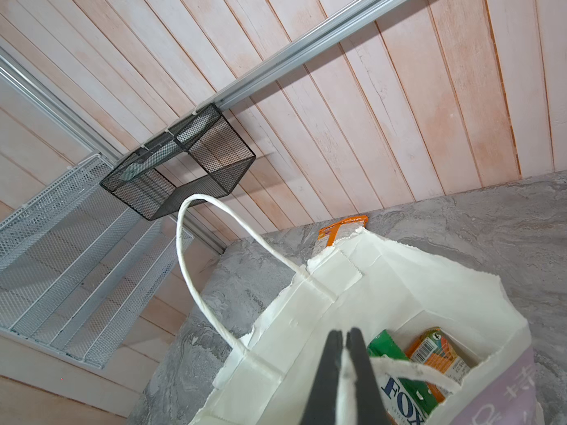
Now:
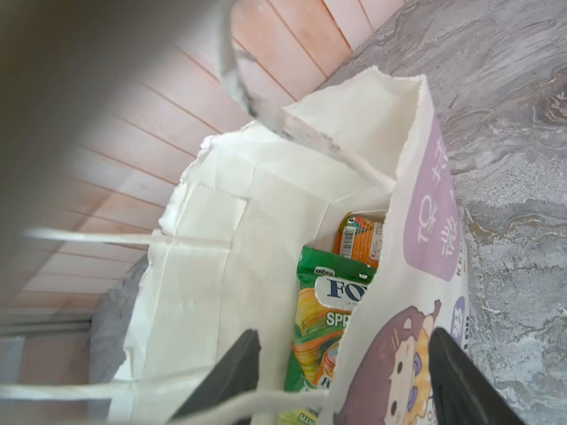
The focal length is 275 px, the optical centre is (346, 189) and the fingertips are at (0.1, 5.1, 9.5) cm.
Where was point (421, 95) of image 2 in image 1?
[514, 336]
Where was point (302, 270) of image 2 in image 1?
[372, 347]
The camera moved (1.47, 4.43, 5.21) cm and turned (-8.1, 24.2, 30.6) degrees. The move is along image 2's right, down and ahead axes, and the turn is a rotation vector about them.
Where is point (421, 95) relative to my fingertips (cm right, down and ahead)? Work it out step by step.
In image 1: (514, 336)
Lens distortion: small, but non-square pixels can throw off triangulation
Estimated depth ≈ 11.7 cm
Right of the camera ≈ 3.2 cm
Down from the camera ≈ -3.7 cm
Offset = (right, down, depth) − fingertips = (3.2, -3.7, 11.7) − (0.1, 5.1, 9.5) = (3.1, -8.8, 2.2) cm
Is that point where the fingertips would close? no
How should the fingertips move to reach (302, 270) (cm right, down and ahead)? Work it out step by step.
In image 1: (372, 347)
Lens distortion: small, but non-square pixels can throw off triangulation
Estimated depth ≈ 25.8 cm
Right of the camera ≈ -4.2 cm
Down from the camera ≈ 7.1 cm
Offset = (right, down, depth) − fingertips = (-4.2, 7.1, 25.8) − (0.1, 5.1, 9.5) = (-4.3, 2.0, 16.3) cm
Is that point where the fingertips would close? no
